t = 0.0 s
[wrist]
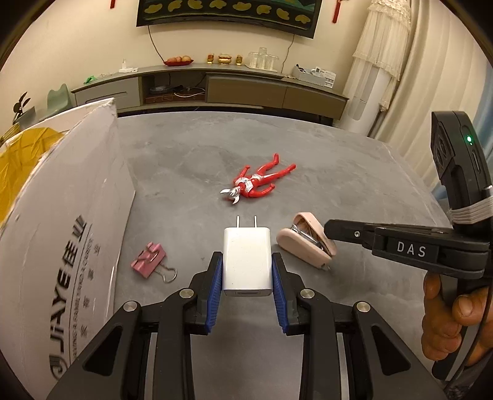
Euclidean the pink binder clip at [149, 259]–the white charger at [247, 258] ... 9.3 cm
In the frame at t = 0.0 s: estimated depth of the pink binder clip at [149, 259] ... 14.5 cm
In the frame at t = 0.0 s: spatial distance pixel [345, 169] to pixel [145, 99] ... 143.9 cm
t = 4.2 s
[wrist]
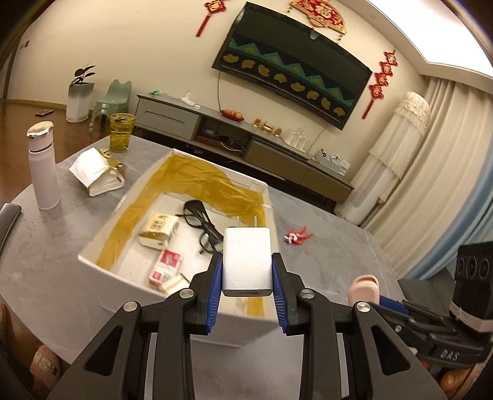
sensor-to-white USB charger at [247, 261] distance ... 11.0 cm
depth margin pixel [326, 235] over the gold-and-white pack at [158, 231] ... 31.3 cm
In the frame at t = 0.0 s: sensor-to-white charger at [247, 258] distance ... 11.1 cm
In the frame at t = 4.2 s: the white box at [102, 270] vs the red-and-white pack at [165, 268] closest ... the white box
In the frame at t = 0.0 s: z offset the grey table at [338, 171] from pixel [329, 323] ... 25.0 cm
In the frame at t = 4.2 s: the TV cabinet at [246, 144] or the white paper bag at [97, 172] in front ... the white paper bag
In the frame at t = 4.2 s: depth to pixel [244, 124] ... 166.5 cm
